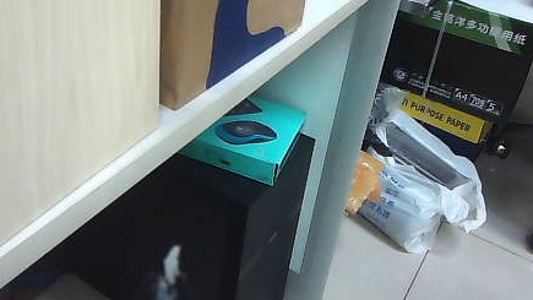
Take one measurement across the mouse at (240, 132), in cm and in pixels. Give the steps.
Real span ~ 9.0 cm
Edges: (216, 132), (273, 132)
Span in pixels = 273 - 216 = 57 px
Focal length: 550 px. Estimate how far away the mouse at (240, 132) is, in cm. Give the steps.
Distance from the camera = focal length * real span / span in pixels = 550 * 9.0 / 57 = 86.8 cm
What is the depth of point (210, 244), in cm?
86.0
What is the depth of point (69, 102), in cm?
31.8
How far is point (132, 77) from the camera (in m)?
0.36
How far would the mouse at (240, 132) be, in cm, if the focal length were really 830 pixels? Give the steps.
Distance from the camera = focal length * real span / span in pixels = 830 * 9.0 / 57 = 131.1 cm
